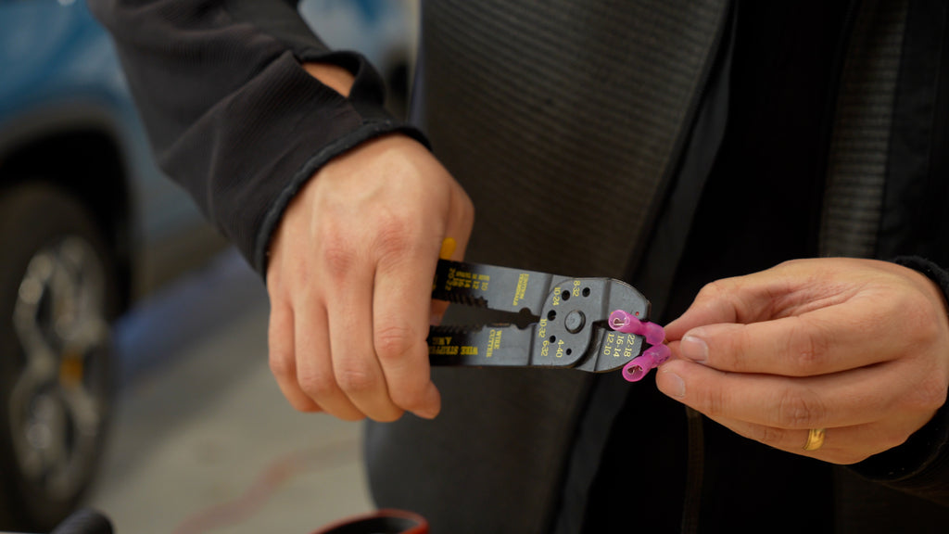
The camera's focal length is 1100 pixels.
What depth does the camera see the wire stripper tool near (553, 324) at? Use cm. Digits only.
43.4
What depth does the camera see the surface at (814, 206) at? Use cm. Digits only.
48.6
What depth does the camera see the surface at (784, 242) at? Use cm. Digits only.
50.6
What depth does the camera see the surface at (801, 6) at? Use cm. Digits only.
46.8
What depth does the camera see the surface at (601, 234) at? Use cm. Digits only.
50.2
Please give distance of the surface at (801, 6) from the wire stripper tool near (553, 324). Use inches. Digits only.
6.9
